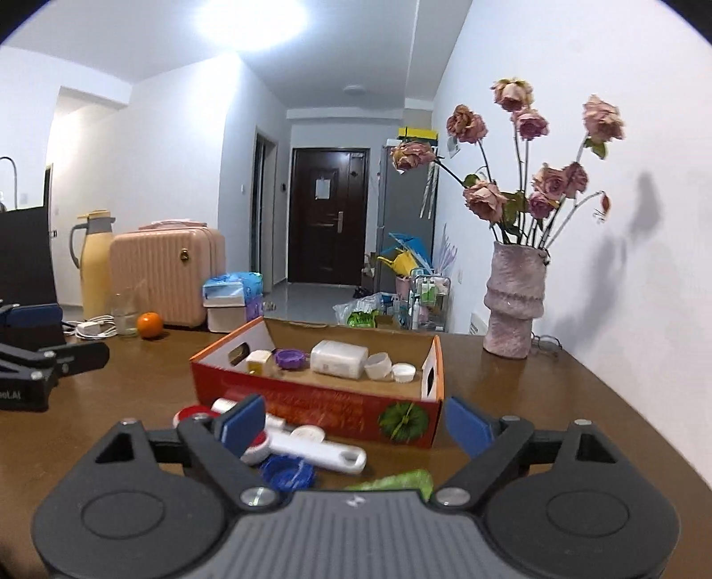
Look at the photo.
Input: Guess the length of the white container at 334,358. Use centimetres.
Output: I'd put the white container at 334,358 at 9 centimetres.
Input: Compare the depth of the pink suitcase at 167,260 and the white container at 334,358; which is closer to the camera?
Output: The nearer one is the white container.
